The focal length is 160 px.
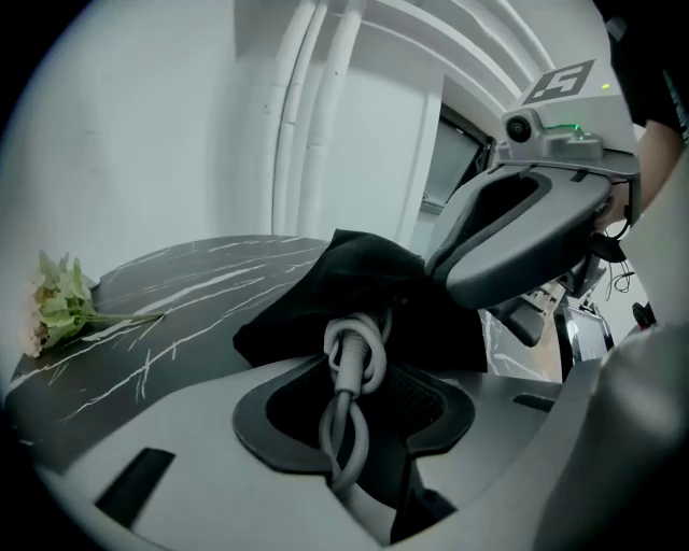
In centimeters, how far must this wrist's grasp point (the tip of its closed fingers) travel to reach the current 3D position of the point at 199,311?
19.3

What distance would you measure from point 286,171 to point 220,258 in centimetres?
42.8

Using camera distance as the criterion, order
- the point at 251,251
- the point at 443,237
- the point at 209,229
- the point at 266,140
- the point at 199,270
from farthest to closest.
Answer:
the point at 209,229 → the point at 266,140 → the point at 251,251 → the point at 199,270 → the point at 443,237

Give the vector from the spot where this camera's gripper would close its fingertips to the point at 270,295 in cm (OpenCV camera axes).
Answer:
(-11.4, -2.5, 10.1)

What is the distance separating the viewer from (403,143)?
2.318ft

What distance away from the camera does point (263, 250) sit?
0.341m

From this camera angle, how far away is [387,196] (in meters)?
0.834

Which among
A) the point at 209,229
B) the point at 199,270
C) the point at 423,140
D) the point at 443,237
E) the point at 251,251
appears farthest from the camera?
the point at 423,140

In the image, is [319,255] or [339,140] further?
[339,140]

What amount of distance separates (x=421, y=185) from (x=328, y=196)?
556mm

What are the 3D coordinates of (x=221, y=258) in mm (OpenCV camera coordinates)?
(-250, -32, 275)

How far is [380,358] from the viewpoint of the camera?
9.4 cm

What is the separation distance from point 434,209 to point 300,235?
1337 millimetres

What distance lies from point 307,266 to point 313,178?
0.422 metres

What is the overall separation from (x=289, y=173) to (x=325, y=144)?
172 millimetres

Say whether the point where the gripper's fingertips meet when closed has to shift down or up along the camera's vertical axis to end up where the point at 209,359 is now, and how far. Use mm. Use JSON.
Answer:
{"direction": "down", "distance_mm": 24}

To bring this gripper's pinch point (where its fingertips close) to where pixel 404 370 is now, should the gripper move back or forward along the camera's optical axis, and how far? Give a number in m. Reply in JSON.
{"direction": "back", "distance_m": 0.027}

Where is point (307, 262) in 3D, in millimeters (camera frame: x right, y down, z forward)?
(-81, -26, 321)

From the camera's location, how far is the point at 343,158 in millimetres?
671

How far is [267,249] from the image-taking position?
0.348 m

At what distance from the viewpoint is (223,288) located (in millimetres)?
201

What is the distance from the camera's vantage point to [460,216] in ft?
0.249

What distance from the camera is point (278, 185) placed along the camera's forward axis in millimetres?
532

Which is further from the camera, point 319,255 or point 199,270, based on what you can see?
point 319,255

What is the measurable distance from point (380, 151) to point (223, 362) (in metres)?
0.961

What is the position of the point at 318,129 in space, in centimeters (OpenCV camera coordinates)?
(-10.4, -51.7, 45.9)

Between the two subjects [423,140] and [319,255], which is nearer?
[319,255]
